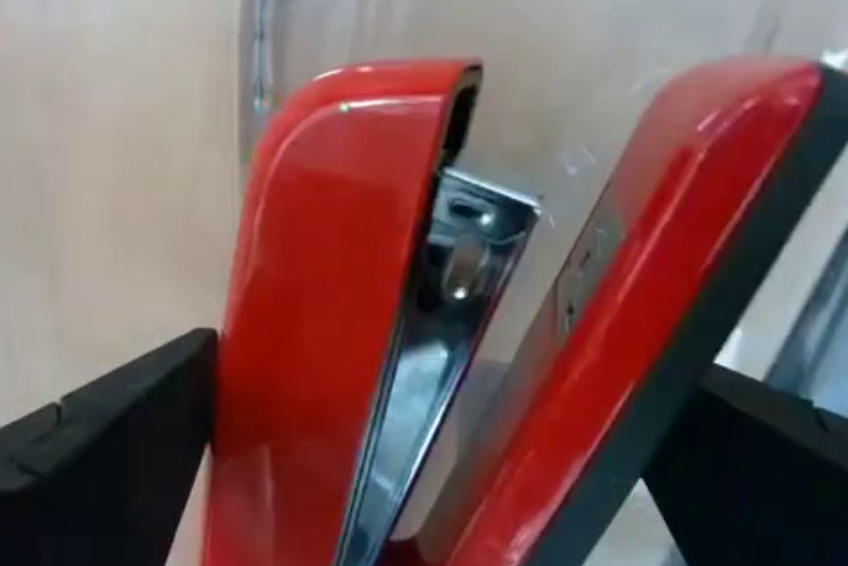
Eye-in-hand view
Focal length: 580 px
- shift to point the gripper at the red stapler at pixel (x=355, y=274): 10 millimeters to the left; 27 millimeters up
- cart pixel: can't see any cart
